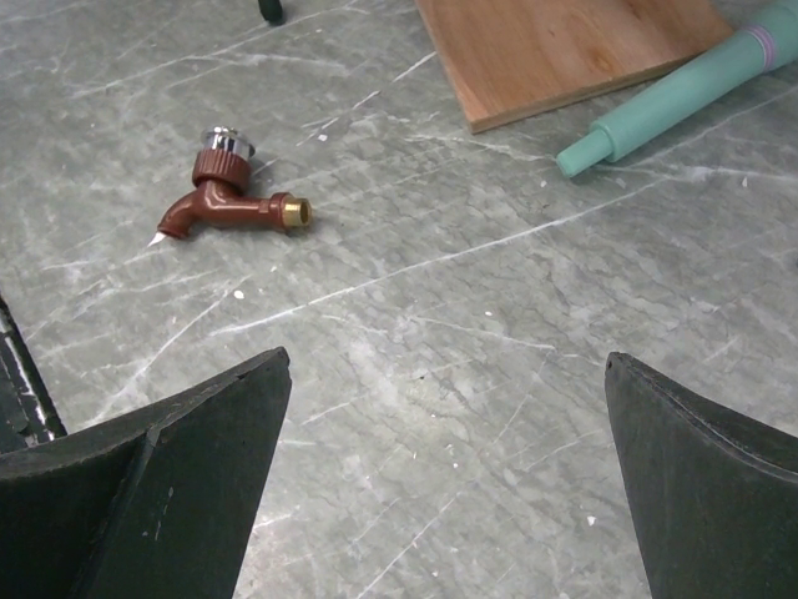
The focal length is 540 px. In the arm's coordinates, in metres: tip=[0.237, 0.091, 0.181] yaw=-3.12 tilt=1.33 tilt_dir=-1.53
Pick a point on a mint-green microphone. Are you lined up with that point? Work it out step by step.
Mint-green microphone: pixel (783, 30)
Going straight down, the gripper lands at: (484, 468)
Error right in the picture ~ 0.221 m
Error up in the picture ~ 0.290 m
Picture right, in the arm's axes = (cos(yaw), sin(yaw)) = (cos(-3.12), sin(-3.12)) = (-1.000, -0.022)
Picture up, in the arm's axes = (-sin(yaw), cos(yaw)) = (0.022, -1.000)
Move = error right * picture right + error up * picture up = 0.221 * (-1.000, -0.022) + 0.290 * (0.022, -1.000) = (-0.215, -0.295) m
Goal = tip + move = (0.237, 0.091) + (-0.215, -0.295) = (0.022, -0.204) m
Distance to move = sqrt((-0.215)**2 + (-0.295)**2) = 0.365 m
Lined up (within 0.02 m)? 0.365 >= 0.02, so no
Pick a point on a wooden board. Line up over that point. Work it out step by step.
Wooden board: pixel (538, 55)
Going straight down, the gripper lands at: (484, 468)
Error right in the picture ~ 0.049 m
Error up in the picture ~ 0.312 m
Picture right, in the arm's axes = (cos(yaw), sin(yaw)) = (cos(-3.12), sin(-3.12)) = (-1.000, -0.022)
Picture up, in the arm's axes = (-sin(yaw), cos(yaw)) = (0.022, -1.000)
Move = error right * picture right + error up * picture up = 0.049 * (-1.000, -0.022) + 0.312 * (0.022, -1.000) = (-0.042, -0.313) m
Goal = tip + move = (0.237, 0.091) + (-0.042, -0.313) = (0.195, -0.222) m
Distance to move = sqrt((-0.042)**2 + (-0.313)**2) = 0.316 m
Lined up to begin with (within 0.02 m)? 0.316 >= 0.02, so no
